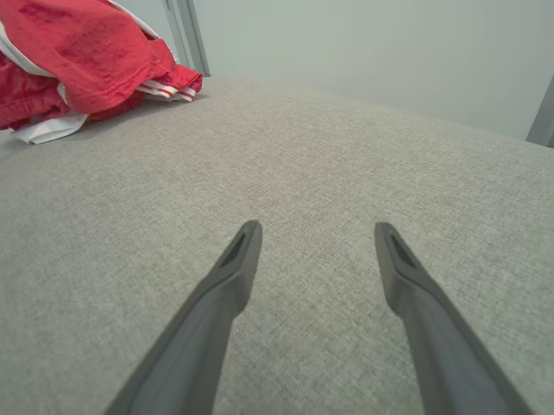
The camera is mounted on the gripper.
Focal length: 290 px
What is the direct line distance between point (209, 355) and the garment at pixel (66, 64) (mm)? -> I get 317 millimetres.
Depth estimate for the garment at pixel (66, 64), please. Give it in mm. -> Around 272 millimetres.
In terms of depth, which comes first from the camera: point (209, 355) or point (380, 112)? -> It's point (209, 355).
